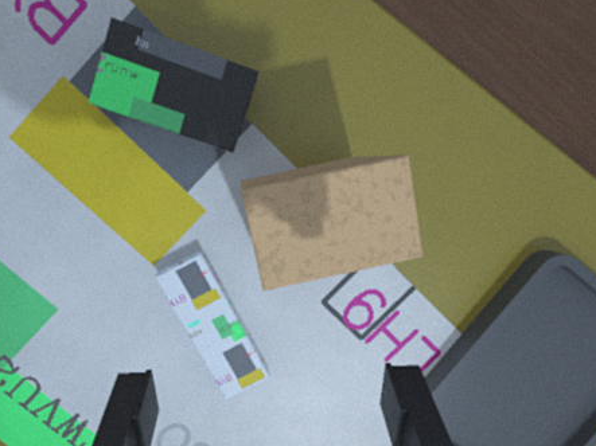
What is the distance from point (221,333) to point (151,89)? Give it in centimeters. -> 13.3
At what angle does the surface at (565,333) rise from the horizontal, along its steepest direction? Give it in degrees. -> 0
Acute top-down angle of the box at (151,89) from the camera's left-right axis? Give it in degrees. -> 19
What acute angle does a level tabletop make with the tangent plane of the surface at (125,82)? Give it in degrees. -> 0
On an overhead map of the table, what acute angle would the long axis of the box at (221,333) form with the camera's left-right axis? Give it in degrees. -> 63
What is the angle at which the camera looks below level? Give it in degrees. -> 80
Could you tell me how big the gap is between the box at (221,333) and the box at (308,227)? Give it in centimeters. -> 2.6
